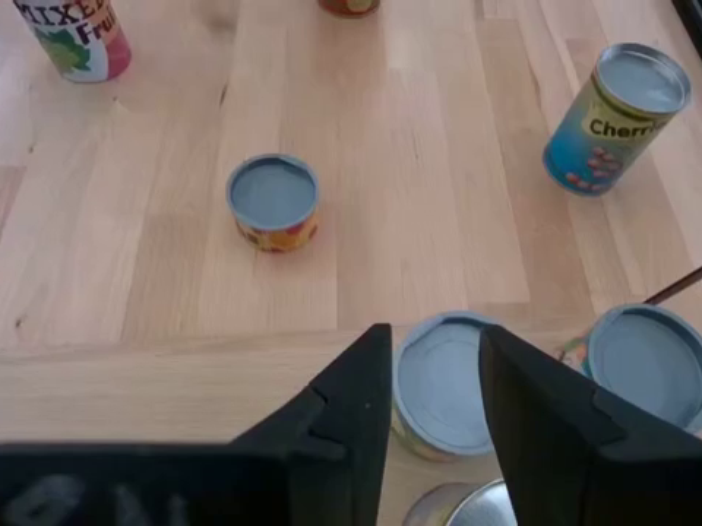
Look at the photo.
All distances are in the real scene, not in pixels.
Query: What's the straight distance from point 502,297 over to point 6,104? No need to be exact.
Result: About 42 cm.
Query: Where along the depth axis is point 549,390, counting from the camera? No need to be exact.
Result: Its depth is about 7 cm.
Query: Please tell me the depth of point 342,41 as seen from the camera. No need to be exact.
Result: It's about 45 cm away.
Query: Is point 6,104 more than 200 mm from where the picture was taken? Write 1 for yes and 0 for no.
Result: 1
